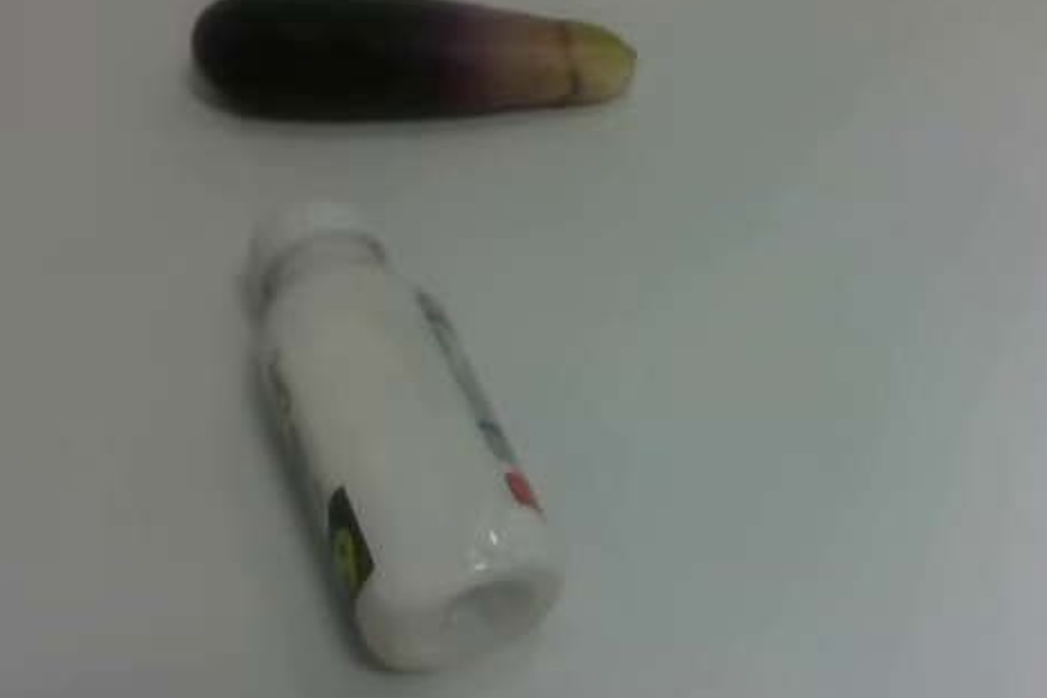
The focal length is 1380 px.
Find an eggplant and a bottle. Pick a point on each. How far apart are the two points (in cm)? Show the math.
Eggplant: at (291, 50), depth ≈ 47.8 cm
Bottle: at (426, 505), depth ≈ 37.2 cm
Difference across the image ≈ 16.3 cm
Depth difference = 47.8 - 37.2 = 10.6 cm
Straight-line distance = √(difference across the image² + depth difference²) = √(16.3² + 10.6²) = 19.4 cm
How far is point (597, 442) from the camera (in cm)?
43.4
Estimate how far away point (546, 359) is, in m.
0.451
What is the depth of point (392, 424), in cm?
38.7
